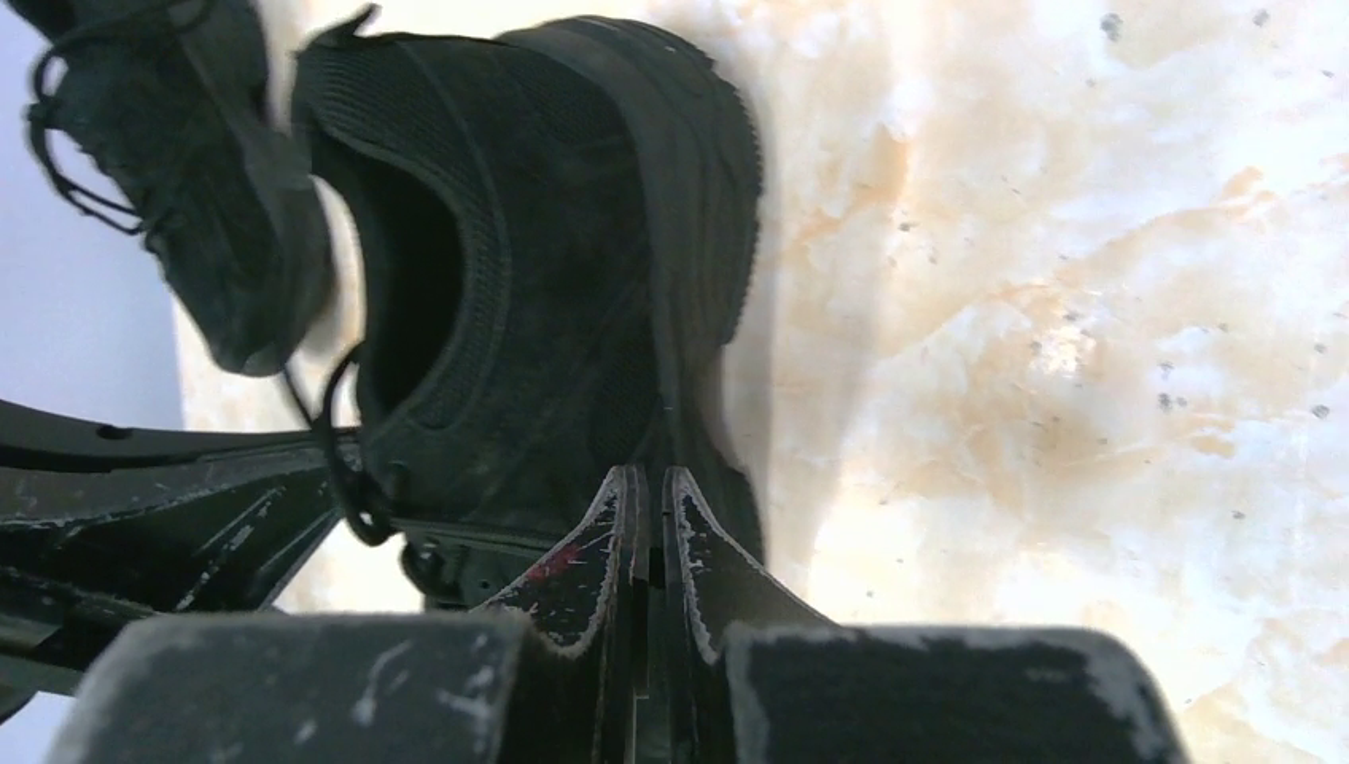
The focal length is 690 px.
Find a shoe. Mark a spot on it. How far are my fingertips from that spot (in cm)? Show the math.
Where the fingertips would meet: pixel (656, 482), depth ~ 14.9 cm
Shoe: pixel (536, 158), depth ~ 16.2 cm
Ahead = object depth - fingertip depth = 16.2 - 14.9 = 1.3 cm
Right of the fingertips ~ -2.9 cm
Down from the fingertips ~ -7.4 cm
Distance = sqrt(ahead**2 + right**2 + down**2) = sqrt(1.3**2 + (-2.9)**2 + (-7.4)**2) = 8.1 cm
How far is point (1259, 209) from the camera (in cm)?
13.8
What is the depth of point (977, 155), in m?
0.171
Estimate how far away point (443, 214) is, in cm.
17.2
